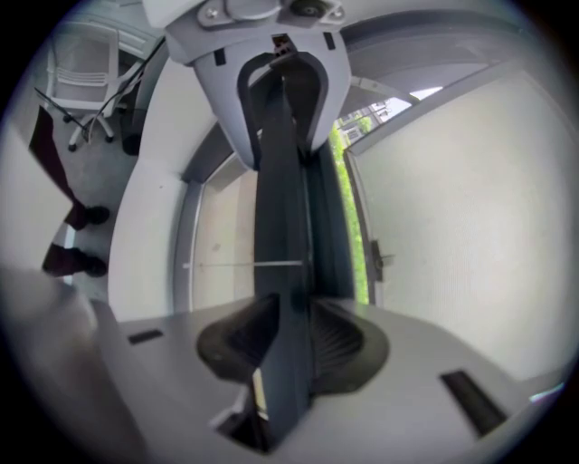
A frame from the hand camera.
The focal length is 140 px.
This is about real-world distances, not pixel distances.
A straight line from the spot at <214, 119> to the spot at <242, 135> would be 47.1 cm long.
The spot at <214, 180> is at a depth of 64.1 cm.
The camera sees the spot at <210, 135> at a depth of 40.8 cm.
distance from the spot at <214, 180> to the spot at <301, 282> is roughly 73.4 cm
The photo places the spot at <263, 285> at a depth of 14.3 cm.
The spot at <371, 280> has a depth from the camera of 32.6 cm.
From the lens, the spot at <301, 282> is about 11.4 cm away.
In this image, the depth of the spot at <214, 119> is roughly 36.0 cm.
